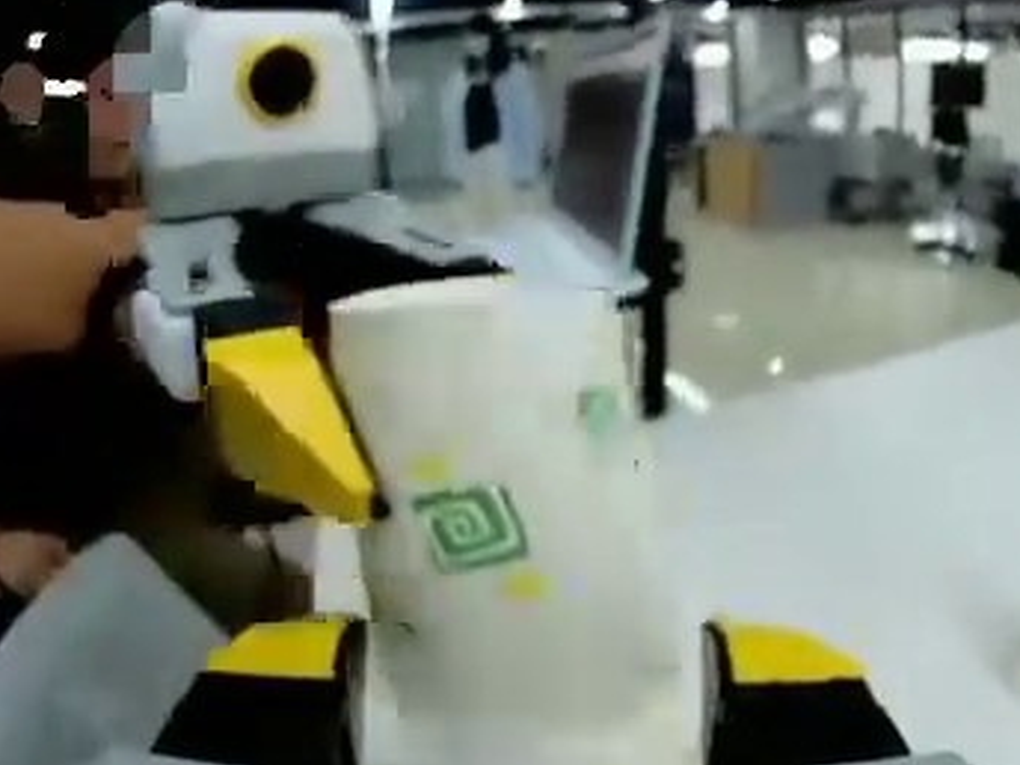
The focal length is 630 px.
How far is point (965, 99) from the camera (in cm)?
334.3
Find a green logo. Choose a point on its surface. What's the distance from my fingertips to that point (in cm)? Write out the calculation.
Where the fingertips would meet: at (573, 602), depth ≈ 12.8 cm
Green logo: at (475, 529), depth ≈ 9.5 cm
Ahead = object depth − fingertip depth = 9.5 − 12.8 = -3.3 cm
Right of the fingertips ≈ -1.8 cm
Down from the fingertips ≈ -2.7 cm
Total distance = √(ahead² + right² + down²) = √((-3.3)² + (-1.8)² + (-2.7)²) = 4.6 cm
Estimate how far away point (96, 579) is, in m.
0.247
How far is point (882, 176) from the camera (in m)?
4.835
